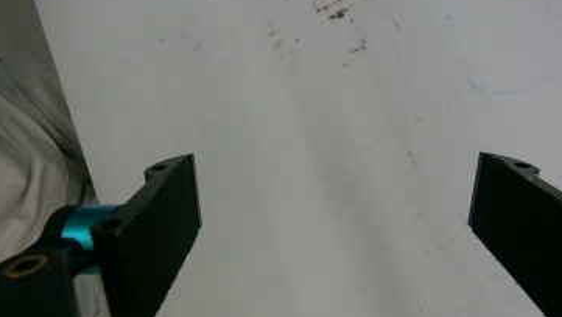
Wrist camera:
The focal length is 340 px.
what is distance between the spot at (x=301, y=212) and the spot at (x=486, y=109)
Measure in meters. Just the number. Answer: 0.158
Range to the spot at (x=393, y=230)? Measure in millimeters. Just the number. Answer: 242
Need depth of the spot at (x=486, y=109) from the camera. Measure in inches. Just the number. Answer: 9.5
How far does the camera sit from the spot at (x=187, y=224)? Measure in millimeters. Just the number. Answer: 96
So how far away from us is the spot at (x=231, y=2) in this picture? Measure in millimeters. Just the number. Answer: 285
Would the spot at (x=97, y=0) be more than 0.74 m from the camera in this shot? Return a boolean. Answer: False
